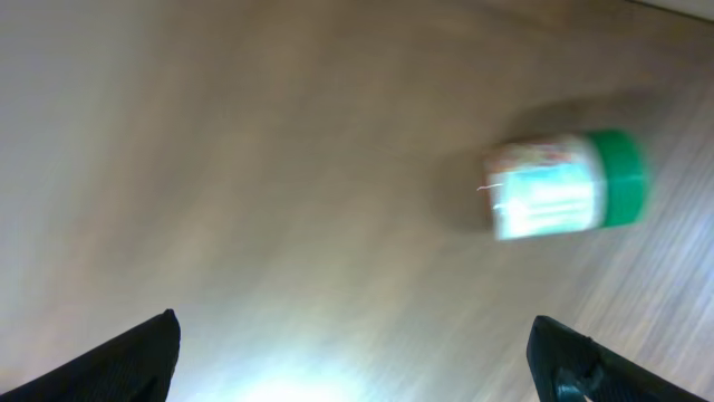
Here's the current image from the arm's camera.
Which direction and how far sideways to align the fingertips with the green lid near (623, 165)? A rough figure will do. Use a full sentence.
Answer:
The sideways correction needed to align the end effector with the green lid near (623, 165) is 0.18 m right.
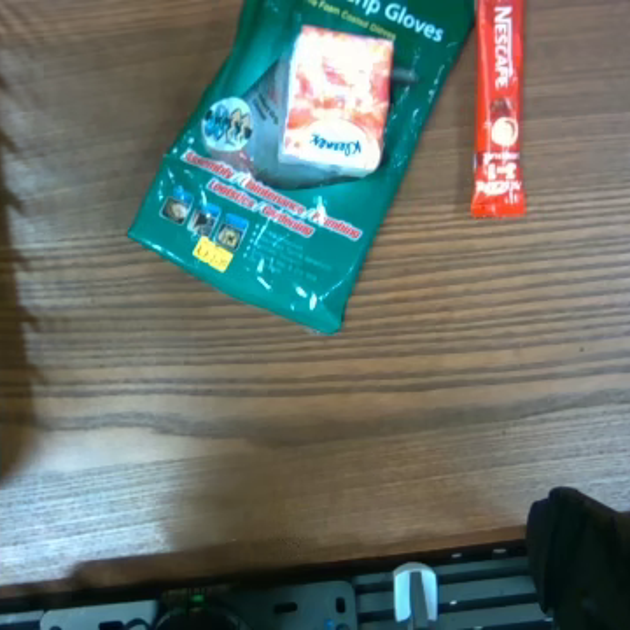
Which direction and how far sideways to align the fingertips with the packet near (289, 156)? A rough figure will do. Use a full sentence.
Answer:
The sideways correction needed to align the end effector with the packet near (289, 156) is 0.01 m right.
